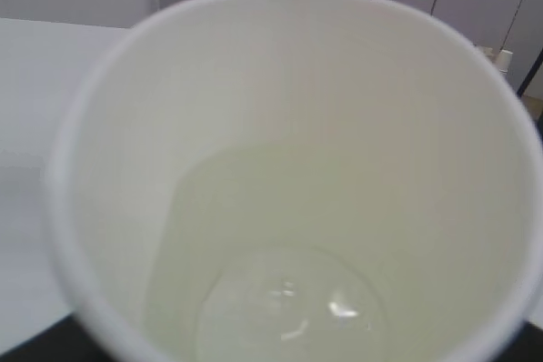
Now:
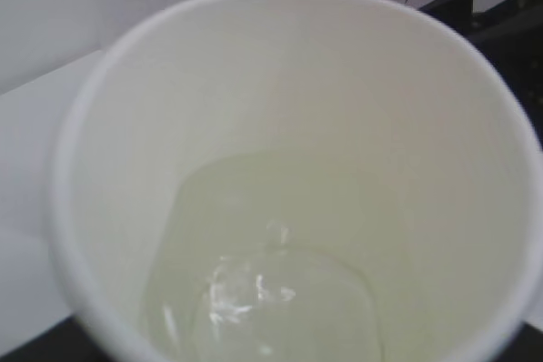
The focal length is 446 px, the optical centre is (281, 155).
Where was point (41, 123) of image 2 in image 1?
out of view
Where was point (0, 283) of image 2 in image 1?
out of view
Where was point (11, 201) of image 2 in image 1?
out of view
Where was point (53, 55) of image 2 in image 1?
out of view
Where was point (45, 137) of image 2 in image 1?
out of view
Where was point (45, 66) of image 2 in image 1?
out of view
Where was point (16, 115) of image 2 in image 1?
out of view
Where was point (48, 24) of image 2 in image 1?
out of view
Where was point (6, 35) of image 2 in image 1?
out of view
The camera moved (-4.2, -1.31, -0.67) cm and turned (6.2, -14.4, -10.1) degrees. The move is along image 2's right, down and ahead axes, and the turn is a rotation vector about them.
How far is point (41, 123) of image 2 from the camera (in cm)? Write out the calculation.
In image 1: out of view, so can't triangulate
Depth by eye ≈ 40.5 cm
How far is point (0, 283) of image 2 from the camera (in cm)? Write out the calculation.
In image 1: out of view, so can't triangulate
Depth by eye ≈ 25.1 cm
